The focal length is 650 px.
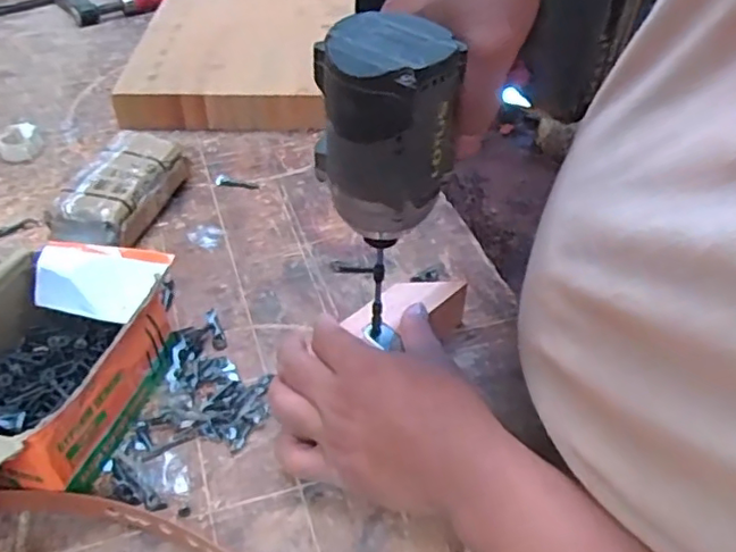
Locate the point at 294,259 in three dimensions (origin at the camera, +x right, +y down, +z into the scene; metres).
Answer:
(-0.061, -0.014, 0.538)

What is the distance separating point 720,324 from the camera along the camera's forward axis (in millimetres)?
183

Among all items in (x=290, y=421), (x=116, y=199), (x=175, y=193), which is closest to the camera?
(x=290, y=421)

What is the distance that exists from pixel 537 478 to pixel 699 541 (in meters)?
0.10

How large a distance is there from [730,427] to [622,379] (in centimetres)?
5.8

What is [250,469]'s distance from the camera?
0.39 m

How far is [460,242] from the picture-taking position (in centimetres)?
55.6

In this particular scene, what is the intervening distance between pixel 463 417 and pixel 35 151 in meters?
0.53

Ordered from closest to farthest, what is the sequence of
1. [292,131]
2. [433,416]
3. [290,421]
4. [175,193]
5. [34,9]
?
1. [433,416]
2. [290,421]
3. [175,193]
4. [292,131]
5. [34,9]

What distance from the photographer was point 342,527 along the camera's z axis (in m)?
0.37

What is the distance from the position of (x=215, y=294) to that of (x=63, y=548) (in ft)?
0.68

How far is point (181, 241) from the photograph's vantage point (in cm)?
55.1

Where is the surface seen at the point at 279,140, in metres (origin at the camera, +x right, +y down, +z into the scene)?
(-0.092, -0.142, 0.679)

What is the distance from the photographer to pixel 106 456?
391mm

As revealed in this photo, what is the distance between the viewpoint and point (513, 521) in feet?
0.99

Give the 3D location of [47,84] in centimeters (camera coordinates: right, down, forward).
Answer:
(-38.1, -22.7, 77.1)

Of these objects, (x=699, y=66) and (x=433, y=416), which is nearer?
(x=699, y=66)

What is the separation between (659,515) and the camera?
0.24 metres

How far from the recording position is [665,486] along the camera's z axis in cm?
23.3

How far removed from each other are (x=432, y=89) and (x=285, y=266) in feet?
0.93

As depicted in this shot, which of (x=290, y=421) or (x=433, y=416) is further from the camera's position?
(x=290, y=421)

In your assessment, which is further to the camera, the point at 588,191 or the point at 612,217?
the point at 588,191

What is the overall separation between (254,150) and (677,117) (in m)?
0.49
